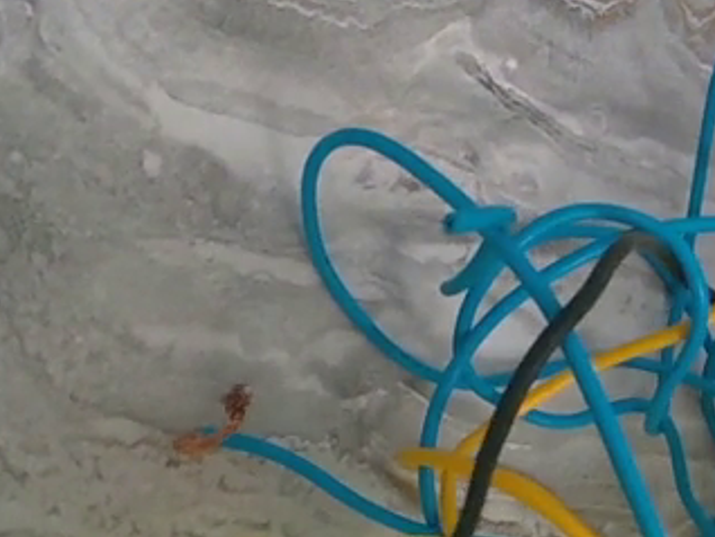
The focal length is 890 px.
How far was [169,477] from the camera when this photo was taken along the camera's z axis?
4.02 inches

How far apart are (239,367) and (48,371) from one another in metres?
0.022

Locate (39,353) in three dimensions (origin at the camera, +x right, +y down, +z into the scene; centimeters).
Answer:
(-3.5, 0.9, 9.5)

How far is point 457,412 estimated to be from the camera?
0.121 m

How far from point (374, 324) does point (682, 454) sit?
6.1 cm

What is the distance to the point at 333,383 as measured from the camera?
11.2 cm

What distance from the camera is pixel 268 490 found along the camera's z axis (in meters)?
0.108

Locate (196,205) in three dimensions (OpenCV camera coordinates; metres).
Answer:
(-0.019, -0.007, 0.103)

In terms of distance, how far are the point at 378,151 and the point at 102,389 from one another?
0.147 ft

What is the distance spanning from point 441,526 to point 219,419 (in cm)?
3.5

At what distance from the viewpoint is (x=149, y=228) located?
10.0cm

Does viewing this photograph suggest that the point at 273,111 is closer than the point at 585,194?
Yes

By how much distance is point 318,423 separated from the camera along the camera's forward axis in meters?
0.111

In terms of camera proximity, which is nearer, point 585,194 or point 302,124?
point 302,124

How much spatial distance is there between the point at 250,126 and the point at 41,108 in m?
0.024

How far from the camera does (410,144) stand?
11.6cm

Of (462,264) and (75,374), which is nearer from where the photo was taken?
(75,374)

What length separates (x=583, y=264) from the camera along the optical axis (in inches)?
4.99

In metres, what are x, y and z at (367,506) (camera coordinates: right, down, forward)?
(0.001, 0.031, 0.114)

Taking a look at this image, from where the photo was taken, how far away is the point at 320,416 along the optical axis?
0.111 m
